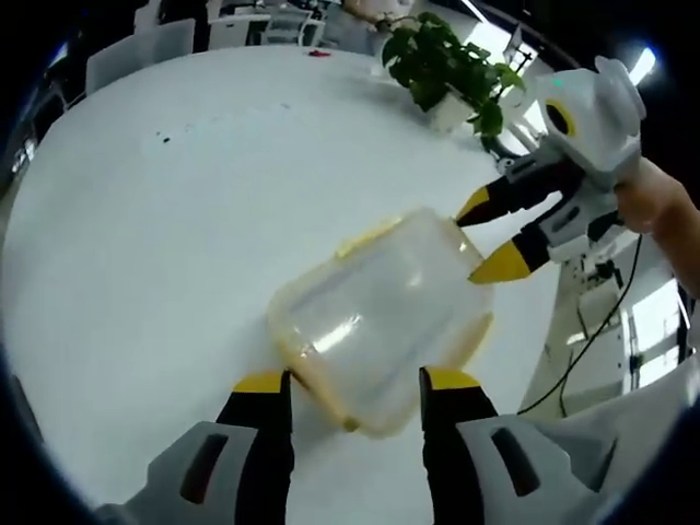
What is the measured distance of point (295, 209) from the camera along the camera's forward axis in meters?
0.237

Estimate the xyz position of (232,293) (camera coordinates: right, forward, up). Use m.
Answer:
(-0.105, 0.176, -0.025)

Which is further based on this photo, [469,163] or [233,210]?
[469,163]

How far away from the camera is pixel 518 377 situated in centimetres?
24.6

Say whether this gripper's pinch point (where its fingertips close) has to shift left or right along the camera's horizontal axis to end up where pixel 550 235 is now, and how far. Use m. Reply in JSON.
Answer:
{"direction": "right", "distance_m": 0.138}

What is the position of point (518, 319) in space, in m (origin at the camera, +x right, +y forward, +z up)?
(0.260, 0.296, -0.090)

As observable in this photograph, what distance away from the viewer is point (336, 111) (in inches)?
14.68

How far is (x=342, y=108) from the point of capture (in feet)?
1.271

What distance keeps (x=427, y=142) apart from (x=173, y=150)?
0.473 m

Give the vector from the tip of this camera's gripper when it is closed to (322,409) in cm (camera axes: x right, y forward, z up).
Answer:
(-2.5, 3.5, -6.7)

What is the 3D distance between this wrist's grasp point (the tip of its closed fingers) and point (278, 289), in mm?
99

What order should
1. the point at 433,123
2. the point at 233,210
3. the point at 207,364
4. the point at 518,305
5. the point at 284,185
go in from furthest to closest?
the point at 433,123 → the point at 518,305 → the point at 284,185 → the point at 233,210 → the point at 207,364

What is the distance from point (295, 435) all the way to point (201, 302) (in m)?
0.133

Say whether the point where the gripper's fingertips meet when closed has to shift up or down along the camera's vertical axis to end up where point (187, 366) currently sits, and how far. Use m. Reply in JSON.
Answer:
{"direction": "down", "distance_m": 0.031}

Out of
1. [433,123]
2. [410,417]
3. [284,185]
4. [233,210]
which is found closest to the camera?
[410,417]

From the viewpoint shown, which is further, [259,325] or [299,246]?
[299,246]

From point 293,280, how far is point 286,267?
1.4cm

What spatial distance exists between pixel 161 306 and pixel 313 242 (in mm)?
160

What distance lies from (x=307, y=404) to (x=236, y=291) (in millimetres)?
110

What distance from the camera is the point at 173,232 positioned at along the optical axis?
0.572 feet

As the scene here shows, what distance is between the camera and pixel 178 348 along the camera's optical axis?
0.137 metres

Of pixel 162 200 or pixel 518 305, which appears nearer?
pixel 162 200

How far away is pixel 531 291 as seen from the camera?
34.6cm

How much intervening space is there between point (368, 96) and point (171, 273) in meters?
0.555

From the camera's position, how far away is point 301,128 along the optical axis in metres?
0.310

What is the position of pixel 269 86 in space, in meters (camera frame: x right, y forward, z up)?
(-0.179, 0.353, 0.366)

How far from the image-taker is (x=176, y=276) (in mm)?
161
